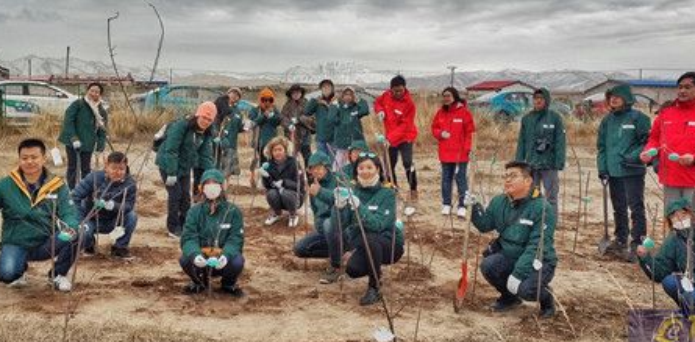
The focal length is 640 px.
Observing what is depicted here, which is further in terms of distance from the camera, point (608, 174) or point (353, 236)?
point (608, 174)

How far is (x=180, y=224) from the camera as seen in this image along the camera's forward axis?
567 cm

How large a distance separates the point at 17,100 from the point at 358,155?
12670 millimetres

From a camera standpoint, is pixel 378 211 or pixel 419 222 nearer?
pixel 378 211

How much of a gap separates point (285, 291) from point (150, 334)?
115 cm

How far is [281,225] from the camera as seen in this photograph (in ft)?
20.5

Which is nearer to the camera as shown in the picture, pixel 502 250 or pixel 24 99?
pixel 502 250

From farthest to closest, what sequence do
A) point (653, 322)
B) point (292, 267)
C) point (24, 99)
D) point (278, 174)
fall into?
point (24, 99)
point (278, 174)
point (292, 267)
point (653, 322)

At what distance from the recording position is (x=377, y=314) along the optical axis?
3742mm

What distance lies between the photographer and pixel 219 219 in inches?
158

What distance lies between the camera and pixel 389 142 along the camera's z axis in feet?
23.7

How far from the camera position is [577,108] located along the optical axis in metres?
22.3

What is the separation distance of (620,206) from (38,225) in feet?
14.2

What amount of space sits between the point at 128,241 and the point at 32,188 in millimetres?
1129

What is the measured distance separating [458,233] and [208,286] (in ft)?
9.26

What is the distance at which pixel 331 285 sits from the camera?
4.36 m

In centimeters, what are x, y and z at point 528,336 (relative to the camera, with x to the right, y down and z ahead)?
(95, 87, 345)

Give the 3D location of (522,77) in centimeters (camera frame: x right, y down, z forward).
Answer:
(1945, -1045, 7208)

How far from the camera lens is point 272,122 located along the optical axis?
7.59 m

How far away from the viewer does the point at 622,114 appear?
5169 millimetres

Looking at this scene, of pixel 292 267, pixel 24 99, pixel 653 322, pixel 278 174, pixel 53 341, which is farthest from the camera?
pixel 24 99

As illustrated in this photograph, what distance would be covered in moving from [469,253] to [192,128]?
255 cm

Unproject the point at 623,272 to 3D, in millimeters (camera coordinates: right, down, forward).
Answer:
(2045, 750, 4867)
